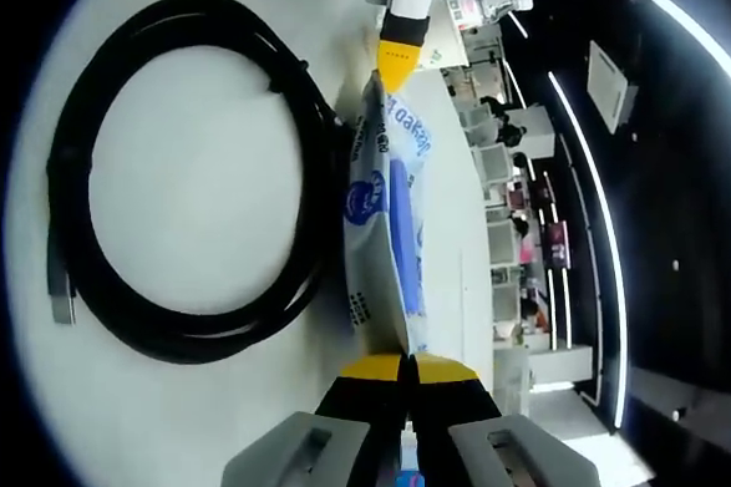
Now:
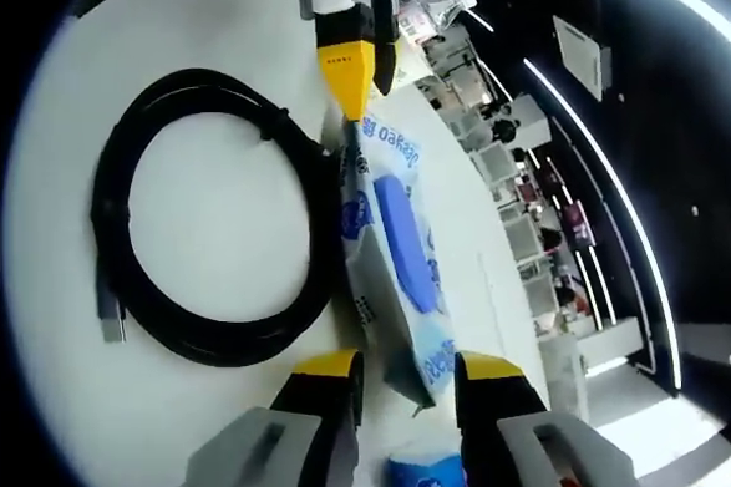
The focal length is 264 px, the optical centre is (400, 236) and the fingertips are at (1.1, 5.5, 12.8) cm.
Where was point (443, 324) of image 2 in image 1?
[421, 327]
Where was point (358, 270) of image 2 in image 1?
[359, 262]
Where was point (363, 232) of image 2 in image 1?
[373, 219]
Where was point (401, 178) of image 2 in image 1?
[407, 165]
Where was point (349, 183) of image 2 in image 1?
[363, 160]
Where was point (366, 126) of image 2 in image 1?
[387, 103]
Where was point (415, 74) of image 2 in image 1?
[450, 59]
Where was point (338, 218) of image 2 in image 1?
[342, 197]
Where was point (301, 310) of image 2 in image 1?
[274, 303]
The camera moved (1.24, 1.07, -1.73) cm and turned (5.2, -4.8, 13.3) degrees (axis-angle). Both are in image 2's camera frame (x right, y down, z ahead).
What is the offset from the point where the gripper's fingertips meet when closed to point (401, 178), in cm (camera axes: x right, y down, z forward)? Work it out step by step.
In image 1: (407, 165)
Lens distortion: small
With the camera's turn undone = (407, 165) rotated by (-5.2, 4.8, -13.3) degrees = (415, 188)
Shift in x = 415 − 401 = 14 px
Pixels from centre = 415 − 400 = 15 px
Depth = (focal length × move right − pixels from centre × move ahead) ÷ shift = (264 × 1.24 − 15 × (-1.73)) ÷ 14 = (327.36 − (-25.95)) ÷ 14 = 353.31 ÷ 14 = 25.2 cm
Right of the camera = (x − centre x) × depth ÷ focal length = (401 − 400) × 25.2 ÷ 264 = 0.1 cm
Down from the camera = (y − centre y) × depth ÷ focal length = (178 − 236) × 25.2 ÷ 264 = -5.5 cm
From the fingertips = (right, down, depth) − fingertips = (0.1, -5.5, 25.2) − (1.1, 5.5, 12.8) = (-1.0, -11.0, 12.4) cm
Between the fingers? no
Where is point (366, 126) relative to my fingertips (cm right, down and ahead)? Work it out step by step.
In image 1: (387, 103)
Lens distortion: too large to triangulate
Depth ≈ 20.5 cm
Right of the camera ≈ -2.8 cm
Down from the camera ≈ -9.2 cm
From the fingertips = (right, down, depth) − fingertips = (-2.8, -9.2, 20.5) − (1.1, 5.5, 12.8) = (-3.9, -14.7, 7.7) cm
Between the fingers? no
